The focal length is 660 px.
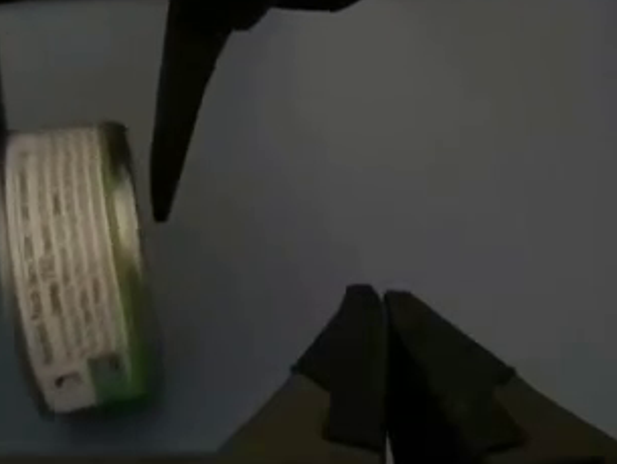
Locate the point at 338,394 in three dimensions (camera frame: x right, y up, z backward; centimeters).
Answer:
(0.3, -1.7, -7.0)

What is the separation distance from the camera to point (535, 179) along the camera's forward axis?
0.996 ft

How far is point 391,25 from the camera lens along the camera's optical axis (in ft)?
1.465

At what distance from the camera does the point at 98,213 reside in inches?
7.15

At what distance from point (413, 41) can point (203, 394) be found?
0.955ft

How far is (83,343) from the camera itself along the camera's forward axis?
0.585ft

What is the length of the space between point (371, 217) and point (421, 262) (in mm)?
35

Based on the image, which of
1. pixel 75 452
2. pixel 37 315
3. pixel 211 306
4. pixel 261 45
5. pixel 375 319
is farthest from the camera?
pixel 261 45

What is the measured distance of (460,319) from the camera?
0.239m

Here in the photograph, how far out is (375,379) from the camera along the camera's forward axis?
0.073 meters

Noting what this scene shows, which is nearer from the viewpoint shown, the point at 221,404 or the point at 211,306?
the point at 221,404

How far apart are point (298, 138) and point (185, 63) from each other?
0.145 meters

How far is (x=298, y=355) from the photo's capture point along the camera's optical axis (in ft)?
0.754

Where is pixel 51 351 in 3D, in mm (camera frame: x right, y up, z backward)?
(-68, -31, -176)

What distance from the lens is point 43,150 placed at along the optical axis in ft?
0.617

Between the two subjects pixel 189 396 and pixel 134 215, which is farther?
pixel 189 396

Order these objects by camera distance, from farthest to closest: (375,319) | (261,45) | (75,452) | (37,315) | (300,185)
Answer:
(261,45), (300,185), (75,452), (37,315), (375,319)

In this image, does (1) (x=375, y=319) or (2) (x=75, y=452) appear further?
(2) (x=75, y=452)

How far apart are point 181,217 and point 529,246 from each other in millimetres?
149

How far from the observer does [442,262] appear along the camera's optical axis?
26.2 cm

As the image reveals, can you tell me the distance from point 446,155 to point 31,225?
0.675 feet

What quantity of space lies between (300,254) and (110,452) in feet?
0.344

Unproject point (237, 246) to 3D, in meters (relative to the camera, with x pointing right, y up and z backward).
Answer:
(-0.029, -0.006, -0.275)
